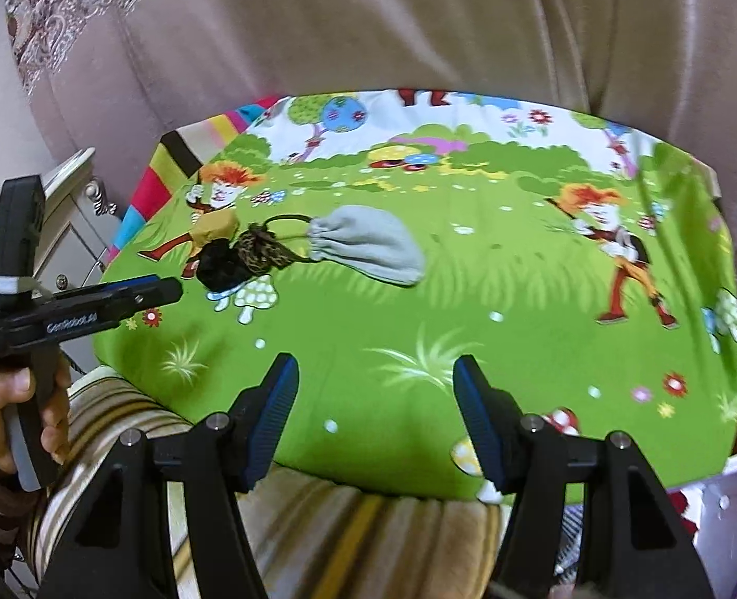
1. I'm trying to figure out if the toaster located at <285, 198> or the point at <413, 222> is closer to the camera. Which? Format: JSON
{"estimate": null}
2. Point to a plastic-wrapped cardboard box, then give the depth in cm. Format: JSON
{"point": null, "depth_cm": null}
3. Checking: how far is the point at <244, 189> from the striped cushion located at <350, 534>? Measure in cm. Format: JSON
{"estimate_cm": 51.9}
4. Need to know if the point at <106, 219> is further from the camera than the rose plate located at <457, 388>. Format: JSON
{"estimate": null}
